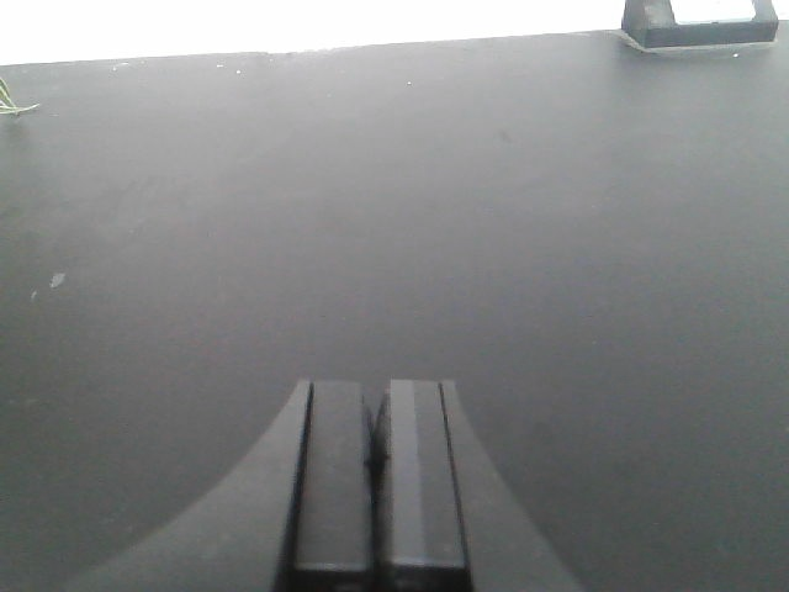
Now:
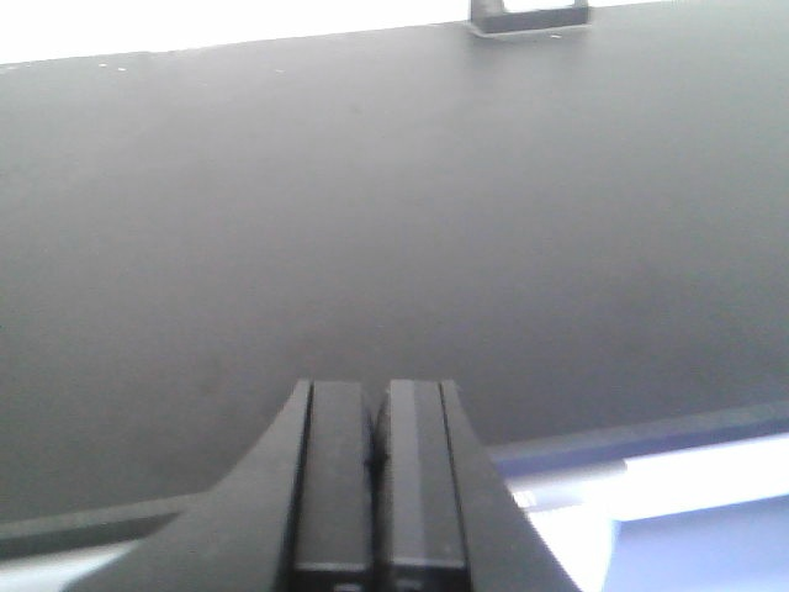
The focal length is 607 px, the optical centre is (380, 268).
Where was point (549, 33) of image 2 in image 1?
[723, 50]
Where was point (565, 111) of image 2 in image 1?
[778, 155]
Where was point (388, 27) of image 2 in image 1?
[525, 34]
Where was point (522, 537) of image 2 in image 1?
on the gripper
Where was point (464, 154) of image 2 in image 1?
[660, 207]
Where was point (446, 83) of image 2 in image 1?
[613, 107]
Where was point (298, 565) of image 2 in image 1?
on the gripper
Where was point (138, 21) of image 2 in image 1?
[257, 20]
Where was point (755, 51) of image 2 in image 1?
out of view
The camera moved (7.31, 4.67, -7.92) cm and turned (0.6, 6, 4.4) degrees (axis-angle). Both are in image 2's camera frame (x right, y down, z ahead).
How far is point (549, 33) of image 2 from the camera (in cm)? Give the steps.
Same point in image 1: (723, 50)
Lens distortion: small
Without the rotation = (723, 50) rotated by (-0.6, -6, -4.4) degrees = (626, 46)
Shift in x = 626 - 549 = 77 px
Pixels from centre = 626 - 380 = 246 px
Depth = (focal length * move right - pixels from centre * move ahead) / shift = (607 * 7.31 - 246 * (-7.92)) / 77 = (4437.17 - (-1948.32)) / 77 = 6385.49 / 77 = 82.9 cm
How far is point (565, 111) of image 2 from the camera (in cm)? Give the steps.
Same point in image 1: (778, 155)
Lens distortion: small
Without the rotation = (778, 155) rotated by (-0.6, -6, -4.4) degrees = (683, 142)
Shift in x = 683 - 565 = 118 px
Pixels from centre = 683 - 380 = 303 px
Depth = (focal length * move right - pixels from centre * move ahead) / shift = (607 * 7.31 - 303 * (-7.92)) / 118 = (4437.17 - (-2399.76)) / 118 = 6836.93 / 118 = 57.9 cm
